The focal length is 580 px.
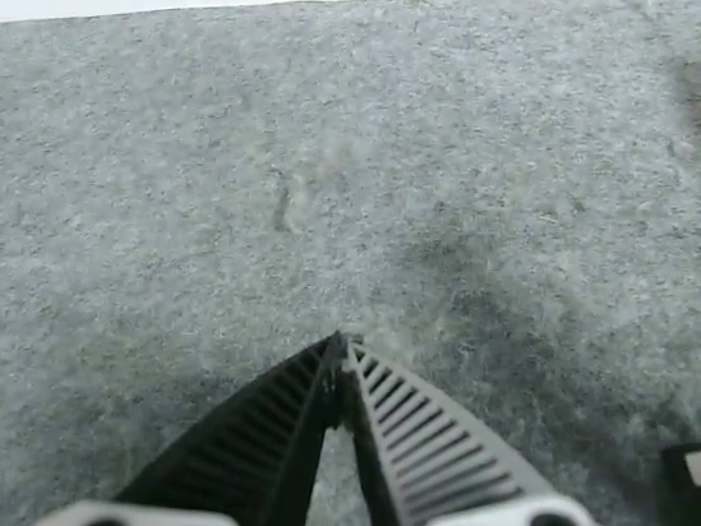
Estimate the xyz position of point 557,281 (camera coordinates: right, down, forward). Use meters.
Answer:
(0.085, 0.008, 0.235)

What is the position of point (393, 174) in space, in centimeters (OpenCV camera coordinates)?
(2.2, -4.4, 28.6)

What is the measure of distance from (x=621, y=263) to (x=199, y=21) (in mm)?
318

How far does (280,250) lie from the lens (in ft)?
0.867

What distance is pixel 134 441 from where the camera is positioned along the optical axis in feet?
0.710

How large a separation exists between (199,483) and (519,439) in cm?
14.0

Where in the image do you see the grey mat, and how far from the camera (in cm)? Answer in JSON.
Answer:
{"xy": [379, 146], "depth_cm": 30.0}

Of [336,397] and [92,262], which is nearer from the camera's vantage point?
[336,397]

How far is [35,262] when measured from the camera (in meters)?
0.279

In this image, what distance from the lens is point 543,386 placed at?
0.209m

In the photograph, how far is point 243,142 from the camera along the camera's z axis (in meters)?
0.315

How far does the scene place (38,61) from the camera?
392mm

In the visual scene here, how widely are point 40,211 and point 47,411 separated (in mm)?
118

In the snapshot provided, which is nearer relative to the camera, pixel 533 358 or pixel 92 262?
pixel 533 358

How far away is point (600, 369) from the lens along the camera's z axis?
0.210m

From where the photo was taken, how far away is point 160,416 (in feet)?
0.726

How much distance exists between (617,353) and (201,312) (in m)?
0.168
